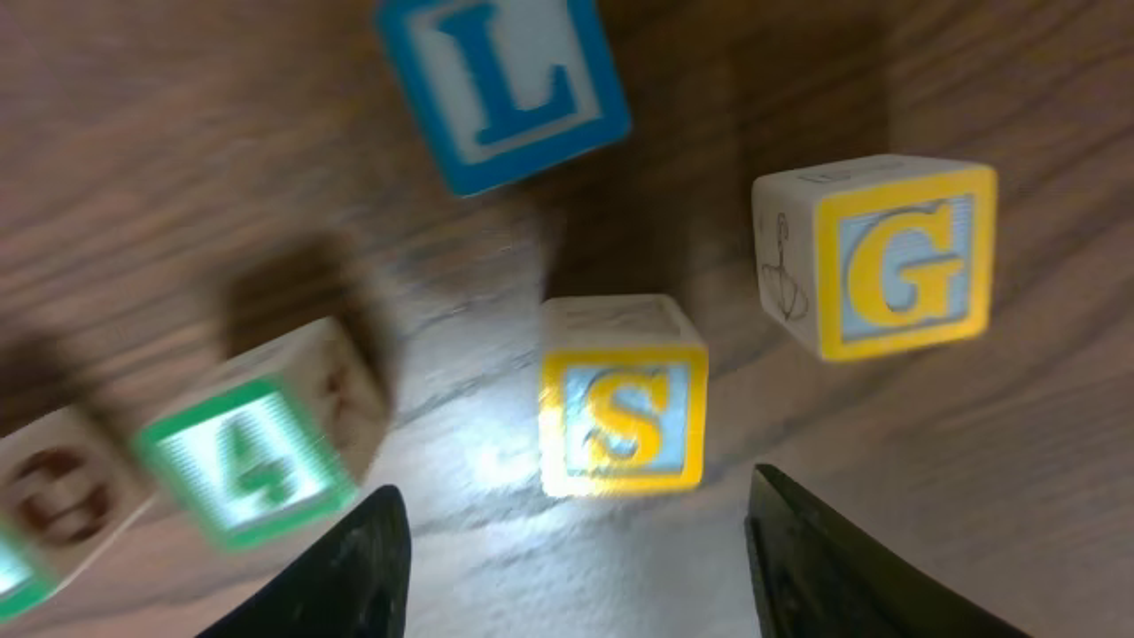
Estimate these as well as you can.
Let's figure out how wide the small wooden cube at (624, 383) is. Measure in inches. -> Roughly 1.2 in.
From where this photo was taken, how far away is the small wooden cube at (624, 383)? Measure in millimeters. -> Somewhere near 102 mm.
